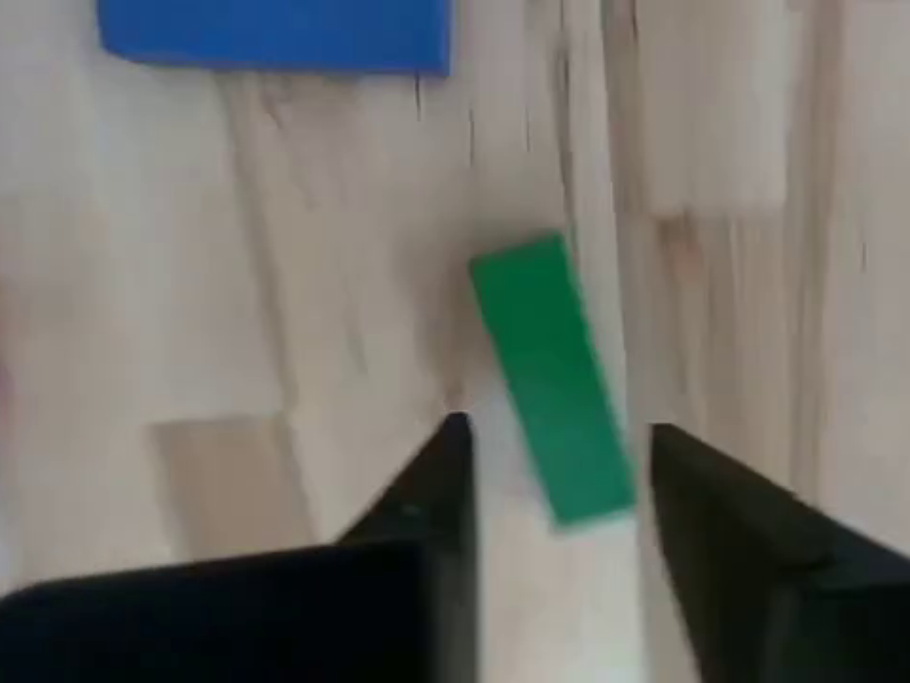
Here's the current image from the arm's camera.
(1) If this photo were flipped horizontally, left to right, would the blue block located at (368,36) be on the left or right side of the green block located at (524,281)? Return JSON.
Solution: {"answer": "right"}
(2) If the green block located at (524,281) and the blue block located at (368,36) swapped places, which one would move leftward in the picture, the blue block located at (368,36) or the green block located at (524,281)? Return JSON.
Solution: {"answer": "the green block"}
